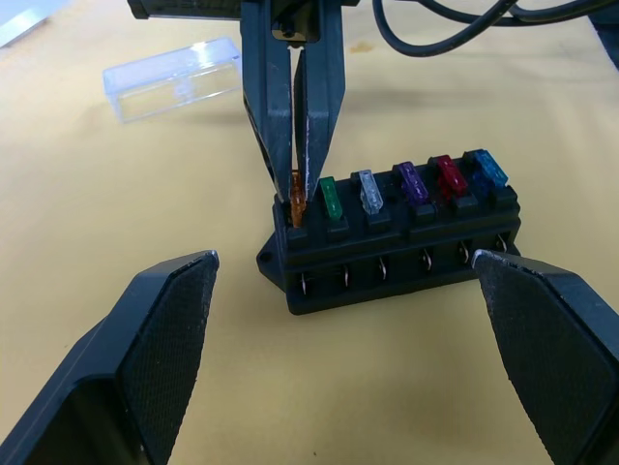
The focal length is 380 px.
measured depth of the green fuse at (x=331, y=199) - 6 inches.
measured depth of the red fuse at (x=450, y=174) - 6 inches.
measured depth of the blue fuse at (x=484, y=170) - 6 inches.
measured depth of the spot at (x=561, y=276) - 3 inches.
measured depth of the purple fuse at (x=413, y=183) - 6 inches.
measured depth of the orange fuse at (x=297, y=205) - 5 inches.
